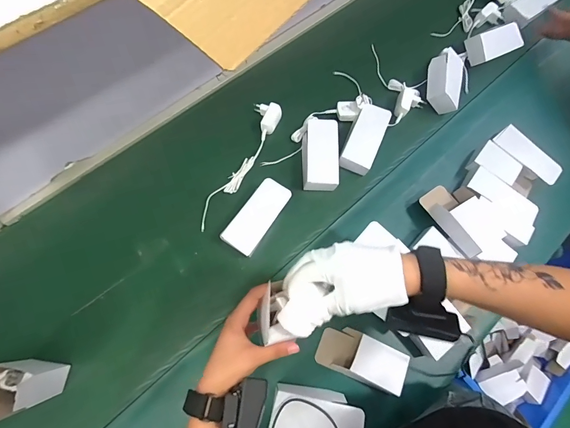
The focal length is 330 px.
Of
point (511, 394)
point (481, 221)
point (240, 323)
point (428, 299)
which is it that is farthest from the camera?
point (511, 394)

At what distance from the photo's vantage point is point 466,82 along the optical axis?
2.559 ft

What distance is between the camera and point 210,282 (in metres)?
0.627

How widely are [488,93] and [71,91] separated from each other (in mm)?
907

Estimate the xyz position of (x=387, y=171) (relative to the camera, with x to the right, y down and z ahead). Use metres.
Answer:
(0.224, -0.093, 0.710)

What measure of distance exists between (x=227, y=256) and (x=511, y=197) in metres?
0.572

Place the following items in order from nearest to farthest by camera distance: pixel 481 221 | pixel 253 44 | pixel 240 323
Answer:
pixel 253 44 < pixel 240 323 < pixel 481 221

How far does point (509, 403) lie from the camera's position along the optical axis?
0.953m

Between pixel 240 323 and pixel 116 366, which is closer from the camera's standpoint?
pixel 240 323

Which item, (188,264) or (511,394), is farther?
(511,394)

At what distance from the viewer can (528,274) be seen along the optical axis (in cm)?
31.1

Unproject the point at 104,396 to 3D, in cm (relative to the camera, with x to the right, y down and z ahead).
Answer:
(-30.1, 30.5, 57.8)

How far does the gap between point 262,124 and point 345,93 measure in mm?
216

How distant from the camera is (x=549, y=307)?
0.990ft

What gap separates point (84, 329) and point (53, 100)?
1.348 feet

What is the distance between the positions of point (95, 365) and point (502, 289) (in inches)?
24.62

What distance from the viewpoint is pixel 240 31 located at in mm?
248

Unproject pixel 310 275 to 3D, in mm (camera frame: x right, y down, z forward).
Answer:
(29, 68, 369)

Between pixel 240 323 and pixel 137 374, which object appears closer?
pixel 240 323

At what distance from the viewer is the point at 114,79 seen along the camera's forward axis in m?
0.648

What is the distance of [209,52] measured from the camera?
240 mm

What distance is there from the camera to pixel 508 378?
0.963m

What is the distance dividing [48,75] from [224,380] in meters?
0.581
